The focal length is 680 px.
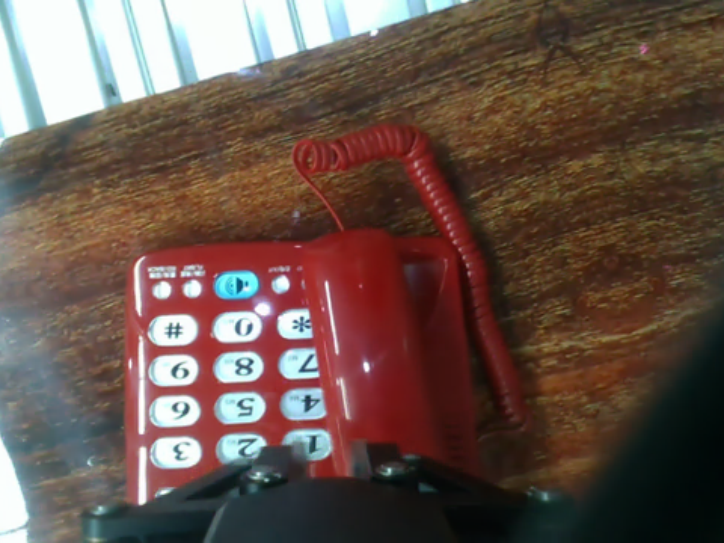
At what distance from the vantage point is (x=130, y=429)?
1.040 feet

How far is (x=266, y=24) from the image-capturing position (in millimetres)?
337

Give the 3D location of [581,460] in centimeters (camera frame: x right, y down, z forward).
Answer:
(11.4, 9.9, 36.2)

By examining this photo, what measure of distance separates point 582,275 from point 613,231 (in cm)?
2.7

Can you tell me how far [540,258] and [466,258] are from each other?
4.2 cm

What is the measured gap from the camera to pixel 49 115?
33.8 cm

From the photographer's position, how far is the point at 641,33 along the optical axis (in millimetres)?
341

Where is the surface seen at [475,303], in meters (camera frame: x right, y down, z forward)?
(0.057, 0.016, 0.341)

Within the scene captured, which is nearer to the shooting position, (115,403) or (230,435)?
(230,435)

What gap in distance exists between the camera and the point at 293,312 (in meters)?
0.318

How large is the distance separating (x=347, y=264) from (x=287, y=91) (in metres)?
0.098

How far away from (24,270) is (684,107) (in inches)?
13.48

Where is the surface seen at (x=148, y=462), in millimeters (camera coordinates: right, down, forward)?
(-98, 88, 312)

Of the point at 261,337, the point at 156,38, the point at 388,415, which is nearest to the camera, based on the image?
the point at 388,415

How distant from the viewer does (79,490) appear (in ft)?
1.176

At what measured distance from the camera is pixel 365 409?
0.963 feet

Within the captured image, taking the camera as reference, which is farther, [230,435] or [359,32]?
[359,32]

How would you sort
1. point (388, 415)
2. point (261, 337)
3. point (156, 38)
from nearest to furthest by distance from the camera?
point (388, 415)
point (261, 337)
point (156, 38)

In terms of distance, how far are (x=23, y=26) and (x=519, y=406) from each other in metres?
0.313

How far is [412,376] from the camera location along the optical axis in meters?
0.298

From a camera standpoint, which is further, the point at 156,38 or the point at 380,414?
the point at 156,38

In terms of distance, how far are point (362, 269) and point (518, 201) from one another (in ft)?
0.316

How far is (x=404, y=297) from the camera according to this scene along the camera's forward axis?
12.10 inches
